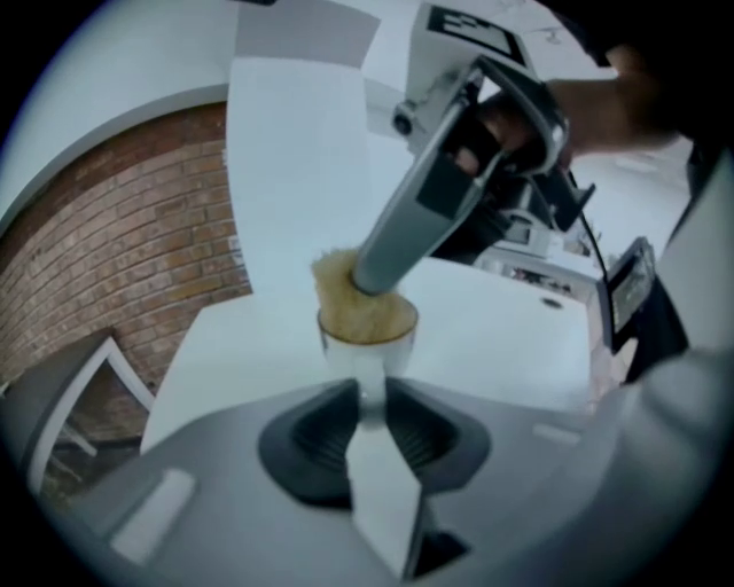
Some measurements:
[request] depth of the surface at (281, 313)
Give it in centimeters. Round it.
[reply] ~33 cm
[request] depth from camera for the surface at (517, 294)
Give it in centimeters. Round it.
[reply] ~34 cm
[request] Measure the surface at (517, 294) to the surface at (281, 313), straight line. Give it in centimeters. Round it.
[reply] ~53 cm
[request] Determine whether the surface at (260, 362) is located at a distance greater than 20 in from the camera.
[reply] nope
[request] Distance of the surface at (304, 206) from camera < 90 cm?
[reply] yep
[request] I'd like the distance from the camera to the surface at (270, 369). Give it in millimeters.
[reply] ~195 mm
